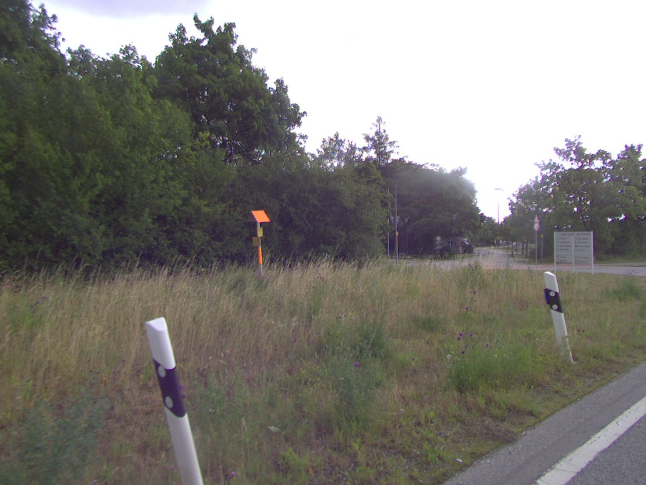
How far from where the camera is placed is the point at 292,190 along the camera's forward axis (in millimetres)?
17778

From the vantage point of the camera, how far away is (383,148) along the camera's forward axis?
54517 millimetres

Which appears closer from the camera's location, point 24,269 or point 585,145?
point 24,269

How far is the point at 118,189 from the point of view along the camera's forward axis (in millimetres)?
11585

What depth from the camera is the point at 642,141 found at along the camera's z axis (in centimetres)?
4410

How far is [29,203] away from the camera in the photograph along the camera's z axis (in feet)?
39.3

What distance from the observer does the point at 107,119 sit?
11.1 meters

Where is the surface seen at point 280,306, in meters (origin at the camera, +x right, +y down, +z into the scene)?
(-0.78, 1.11, 8.44)

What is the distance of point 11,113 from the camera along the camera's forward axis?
40.3ft

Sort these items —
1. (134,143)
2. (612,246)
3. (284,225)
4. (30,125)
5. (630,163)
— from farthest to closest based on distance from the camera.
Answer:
1. (612,246)
2. (630,163)
3. (284,225)
4. (134,143)
5. (30,125)

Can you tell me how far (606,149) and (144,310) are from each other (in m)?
39.2

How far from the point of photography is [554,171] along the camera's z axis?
128 feet

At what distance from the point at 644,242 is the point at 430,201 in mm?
25623

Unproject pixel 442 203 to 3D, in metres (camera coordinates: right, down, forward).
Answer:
(15.55, -4.87, 61.89)

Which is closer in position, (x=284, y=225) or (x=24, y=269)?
(x=24, y=269)

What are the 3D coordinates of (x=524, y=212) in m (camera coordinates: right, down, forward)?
(18.73, -2.73, 44.66)

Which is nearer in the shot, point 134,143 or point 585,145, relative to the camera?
point 134,143

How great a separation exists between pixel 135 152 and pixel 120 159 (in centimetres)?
241

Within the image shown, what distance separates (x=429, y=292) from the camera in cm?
1014

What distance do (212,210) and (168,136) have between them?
2453 mm

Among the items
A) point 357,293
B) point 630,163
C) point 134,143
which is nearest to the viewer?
point 357,293

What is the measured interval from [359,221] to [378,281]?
7.15 m

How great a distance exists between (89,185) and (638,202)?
129 ft
